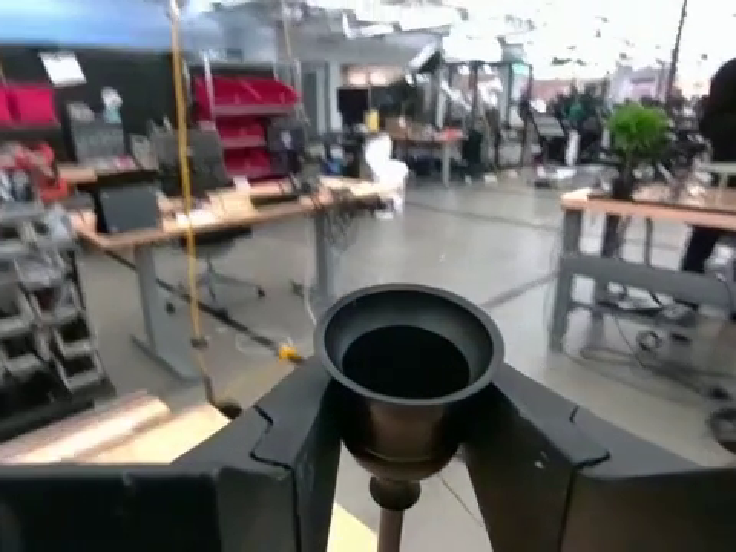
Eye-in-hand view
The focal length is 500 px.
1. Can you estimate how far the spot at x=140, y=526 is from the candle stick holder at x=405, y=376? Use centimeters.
7.4 cm.
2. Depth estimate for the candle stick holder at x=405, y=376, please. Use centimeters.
10.5 cm.
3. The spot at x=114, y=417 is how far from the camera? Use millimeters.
508 mm.
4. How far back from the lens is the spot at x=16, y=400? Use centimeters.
190.3 cm.
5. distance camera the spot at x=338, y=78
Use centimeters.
509.0 cm.
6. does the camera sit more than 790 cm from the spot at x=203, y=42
No.
